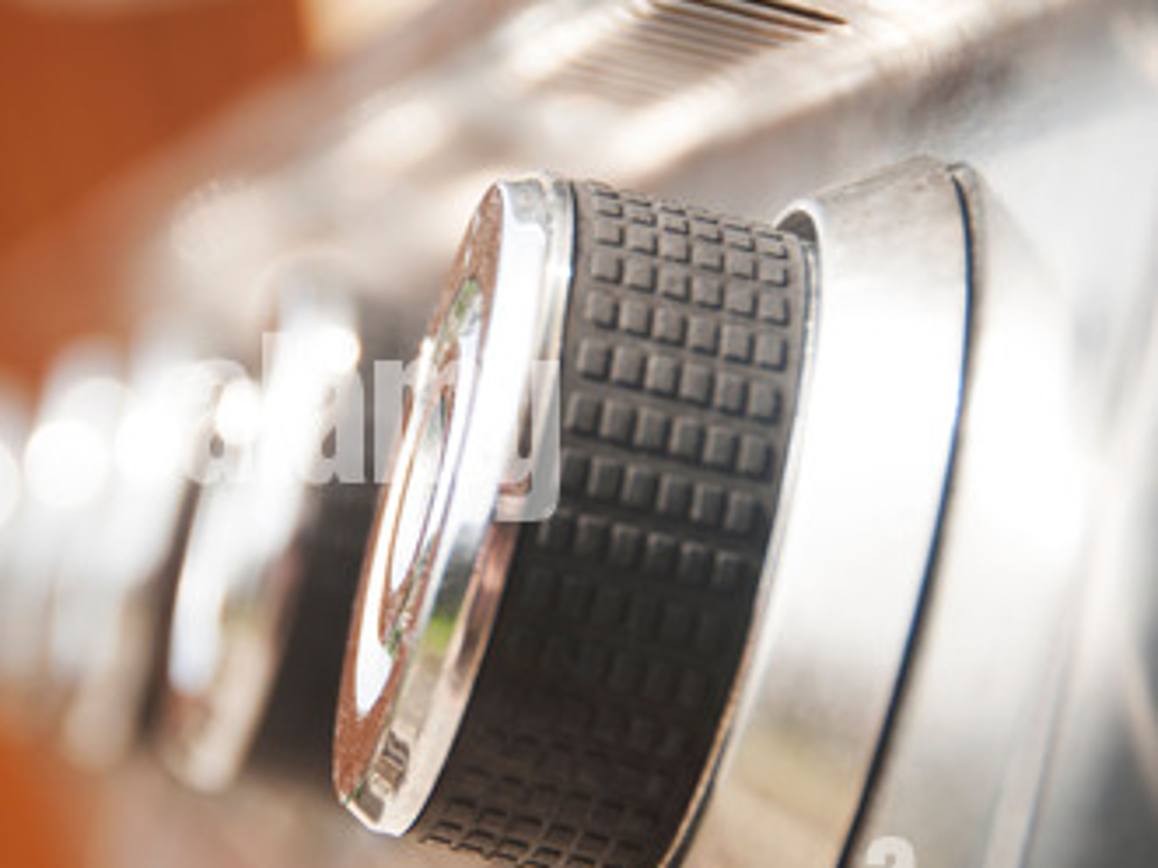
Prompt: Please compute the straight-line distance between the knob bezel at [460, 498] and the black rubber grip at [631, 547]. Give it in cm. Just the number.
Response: 1.3

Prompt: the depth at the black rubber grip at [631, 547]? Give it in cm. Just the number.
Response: 18.3

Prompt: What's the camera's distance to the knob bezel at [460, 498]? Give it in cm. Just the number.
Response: 18.3

